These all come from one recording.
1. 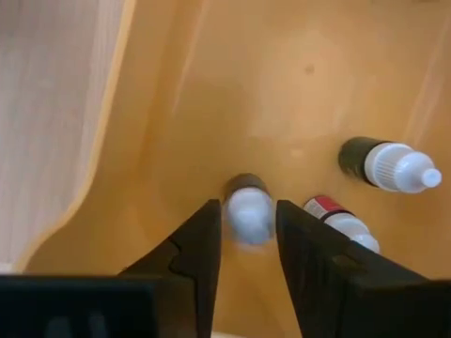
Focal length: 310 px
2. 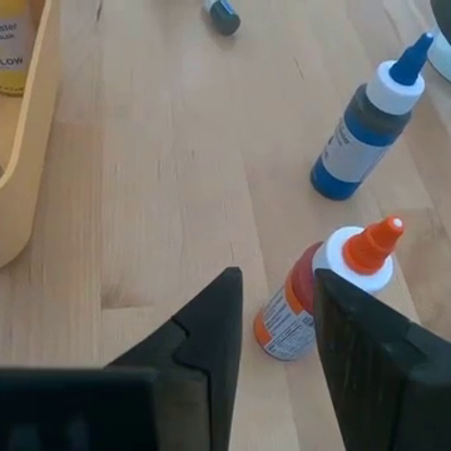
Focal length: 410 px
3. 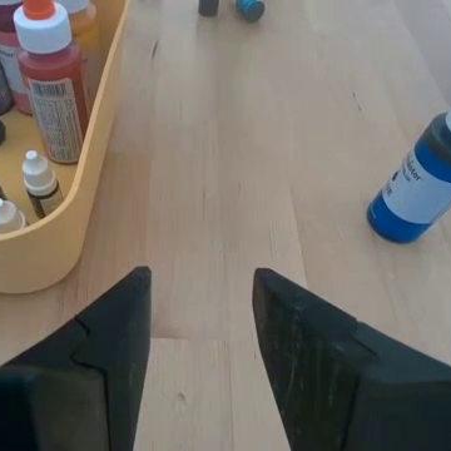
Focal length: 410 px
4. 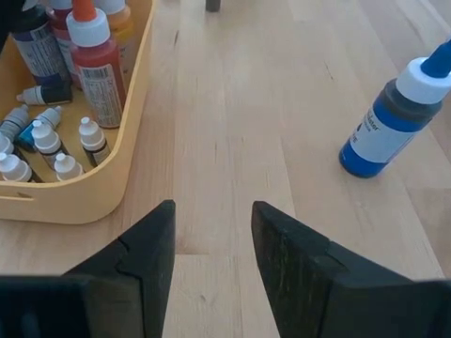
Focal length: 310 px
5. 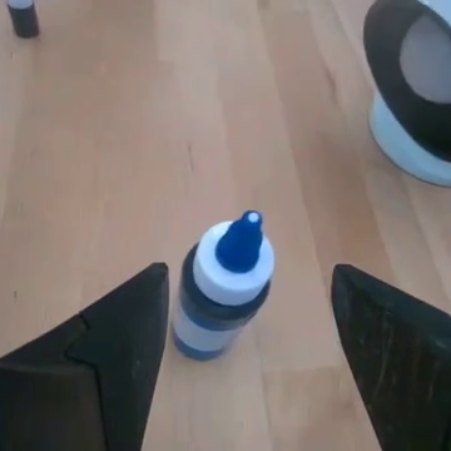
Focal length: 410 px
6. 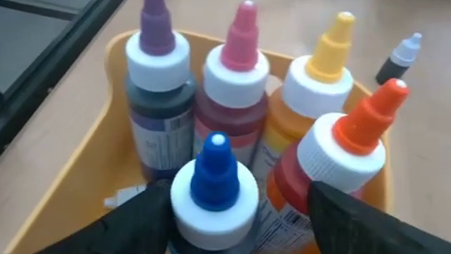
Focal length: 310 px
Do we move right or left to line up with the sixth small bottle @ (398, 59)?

To reach the sixth small bottle @ (398, 59), the hand has to go right.

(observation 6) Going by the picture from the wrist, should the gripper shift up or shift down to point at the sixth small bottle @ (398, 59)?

As shown by the wrist cam, the gripper reaches the sixth small bottle @ (398, 59) in aim by moving up.

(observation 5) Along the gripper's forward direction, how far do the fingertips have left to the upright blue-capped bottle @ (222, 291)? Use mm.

The axial distance from the jaws to the upright blue-capped bottle @ (222, 291) is 24mm.

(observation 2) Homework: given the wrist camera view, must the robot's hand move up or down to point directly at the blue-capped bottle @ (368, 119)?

In my own camera frame, to point at the blue-capped bottle @ (368, 119) I have to go up.

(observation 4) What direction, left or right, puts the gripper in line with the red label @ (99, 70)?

The side of the gripper that the red label @ (99, 70) is on is the left.

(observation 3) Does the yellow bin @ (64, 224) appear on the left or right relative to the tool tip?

To bring the tool in line with the yellow bin @ (64, 224), nudge it left.

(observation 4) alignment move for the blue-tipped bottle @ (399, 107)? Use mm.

The planar move that aligns the end effector with the blue-tipped bottle @ (399, 107) is 120mm to the right and 25mm up.

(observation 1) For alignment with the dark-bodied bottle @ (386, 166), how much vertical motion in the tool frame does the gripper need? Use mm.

According to the wrist camera, the dark-bodied bottle @ (386, 166) sits relative to the claw's center line at 20mm up.

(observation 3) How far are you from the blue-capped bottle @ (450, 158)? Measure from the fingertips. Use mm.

The blue-capped bottle @ (450, 158) lies roughly 156mm from the fingertips.

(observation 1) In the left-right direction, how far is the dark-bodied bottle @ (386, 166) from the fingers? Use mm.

For the fingers to line up with the dark-bodied bottle @ (386, 166), the hand should shift 48mm to the right.

